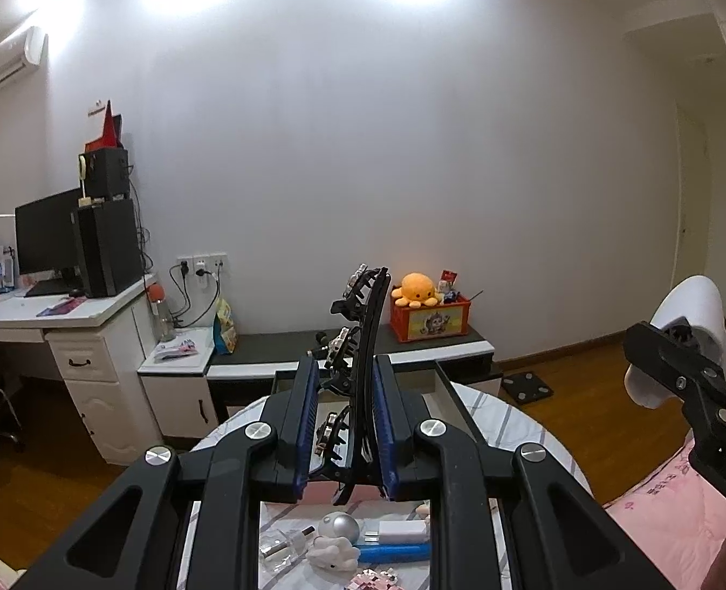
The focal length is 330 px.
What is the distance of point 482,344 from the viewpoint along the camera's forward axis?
4.482 ft

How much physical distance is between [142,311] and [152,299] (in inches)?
3.37

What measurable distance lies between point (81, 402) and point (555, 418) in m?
2.120

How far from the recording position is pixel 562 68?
1.358m

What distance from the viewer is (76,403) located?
0.897m

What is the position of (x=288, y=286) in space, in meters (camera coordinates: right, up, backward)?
(-0.333, 0.039, -1.470)

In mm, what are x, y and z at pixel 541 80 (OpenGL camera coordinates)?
(1027, 1170, -1369)

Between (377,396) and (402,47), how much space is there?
1.632m

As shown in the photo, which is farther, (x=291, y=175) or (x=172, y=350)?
(x=291, y=175)

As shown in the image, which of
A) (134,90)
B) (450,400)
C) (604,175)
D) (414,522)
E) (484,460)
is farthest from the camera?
(604,175)

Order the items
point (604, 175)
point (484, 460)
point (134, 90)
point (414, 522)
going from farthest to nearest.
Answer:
1. point (604, 175)
2. point (134, 90)
3. point (414, 522)
4. point (484, 460)

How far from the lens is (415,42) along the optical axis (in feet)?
4.003

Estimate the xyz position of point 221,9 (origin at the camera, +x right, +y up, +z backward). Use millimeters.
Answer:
(-628, 1320, -1001)

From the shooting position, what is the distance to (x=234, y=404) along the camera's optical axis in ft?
3.946

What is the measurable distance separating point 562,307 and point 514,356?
0.445 meters

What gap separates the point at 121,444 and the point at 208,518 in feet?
4.825

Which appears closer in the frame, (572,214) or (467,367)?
(467,367)

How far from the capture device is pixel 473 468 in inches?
2.53

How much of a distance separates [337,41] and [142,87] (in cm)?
92.9

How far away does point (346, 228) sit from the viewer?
1.439m

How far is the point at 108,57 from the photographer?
0.940m

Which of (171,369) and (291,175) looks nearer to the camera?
(171,369)

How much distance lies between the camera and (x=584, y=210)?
5.411ft
